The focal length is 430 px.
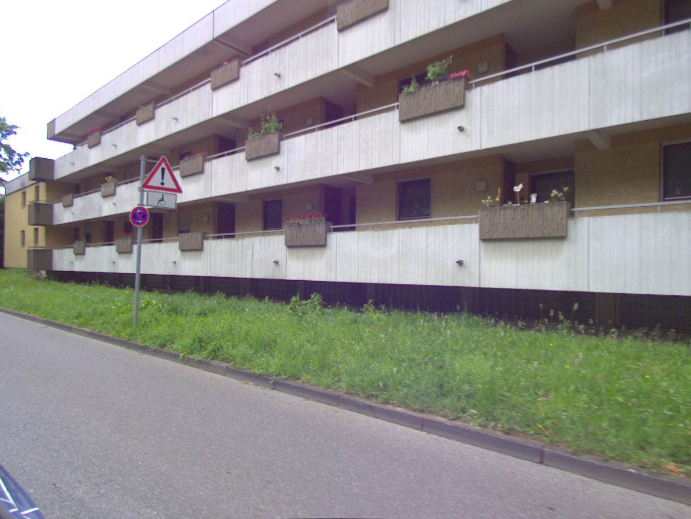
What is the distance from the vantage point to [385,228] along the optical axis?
10168 mm

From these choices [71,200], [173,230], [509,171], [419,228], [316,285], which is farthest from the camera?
[71,200]

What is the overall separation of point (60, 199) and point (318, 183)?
22.6 m

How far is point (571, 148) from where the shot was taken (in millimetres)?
9793

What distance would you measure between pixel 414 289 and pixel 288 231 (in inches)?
152

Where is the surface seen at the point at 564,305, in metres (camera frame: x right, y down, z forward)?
(4.61, 0.95, 9.18)

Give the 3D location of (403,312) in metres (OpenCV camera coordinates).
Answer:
(1.47, 1.31, 11.00)

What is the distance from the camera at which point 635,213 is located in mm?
8286

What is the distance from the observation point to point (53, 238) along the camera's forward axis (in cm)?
2735

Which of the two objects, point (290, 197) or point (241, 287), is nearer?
point (290, 197)

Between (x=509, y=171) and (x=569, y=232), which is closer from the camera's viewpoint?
(x=569, y=232)

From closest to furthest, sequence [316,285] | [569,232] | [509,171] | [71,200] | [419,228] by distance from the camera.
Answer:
[569,232], [419,228], [509,171], [316,285], [71,200]

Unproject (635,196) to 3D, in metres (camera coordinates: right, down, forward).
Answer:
(5.50, -1.16, 8.27)

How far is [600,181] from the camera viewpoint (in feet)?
28.4

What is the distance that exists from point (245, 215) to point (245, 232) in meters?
0.66

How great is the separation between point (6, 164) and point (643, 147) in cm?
4633

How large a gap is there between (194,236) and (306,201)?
15.0ft

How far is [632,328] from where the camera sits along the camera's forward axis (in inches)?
327

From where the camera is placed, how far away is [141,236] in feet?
71.2

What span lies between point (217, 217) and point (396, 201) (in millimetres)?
9016

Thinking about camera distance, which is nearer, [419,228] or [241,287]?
[419,228]

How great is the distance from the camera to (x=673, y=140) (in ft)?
26.2

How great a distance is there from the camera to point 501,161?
10.0 metres
